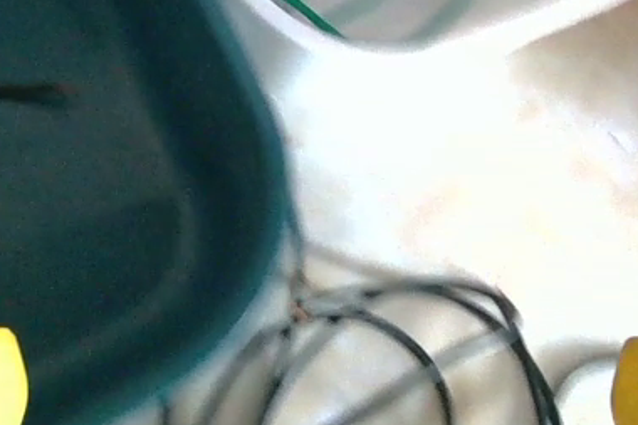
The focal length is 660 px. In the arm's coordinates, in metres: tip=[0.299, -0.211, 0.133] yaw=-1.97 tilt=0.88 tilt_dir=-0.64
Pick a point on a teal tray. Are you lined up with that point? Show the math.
Teal tray: at (106, 225)
Going straight down, the gripper lands at: (210, 383)
Gap right in the picture: about -0.035 m
Gap up in the picture: about 0.045 m
Picture right, in the arm's axes = (cos(yaw), sin(yaw)) = (cos(-1.97), sin(-1.97)) = (-0.389, -0.921)
Picture up, in the arm's axes = (-sin(yaw), cos(yaw)) = (0.921, -0.389)
Move = gap right * picture right + gap up * picture up = -0.035 * (-0.389, -0.921) + 0.045 * (0.921, -0.389) = (0.055, 0.015) m
Goal = tip + move = (0.299, -0.211) + (0.055, 0.015) = (0.354, -0.196) m
Length of the move = sqrt(0.055^2 + 0.015^2) = 0.057 m
Lined up (within 0.02 m)? 0.057 >= 0.02, so no
